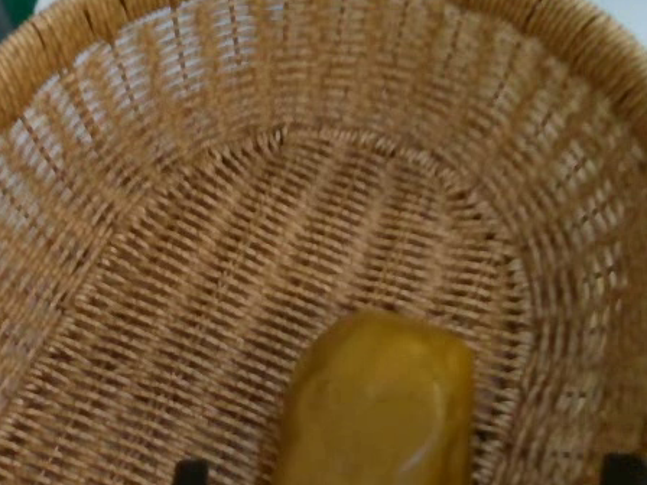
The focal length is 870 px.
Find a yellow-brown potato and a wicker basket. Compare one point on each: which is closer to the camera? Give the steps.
Yellow-brown potato: at (373, 471), depth ~ 25.1 cm
Wicker basket: at (181, 175), depth ~ 36.8 cm
Compare the depths: 25.1 < 36.8
Closer: yellow-brown potato
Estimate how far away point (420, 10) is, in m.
0.344
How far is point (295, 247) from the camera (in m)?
0.350
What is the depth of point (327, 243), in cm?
34.9
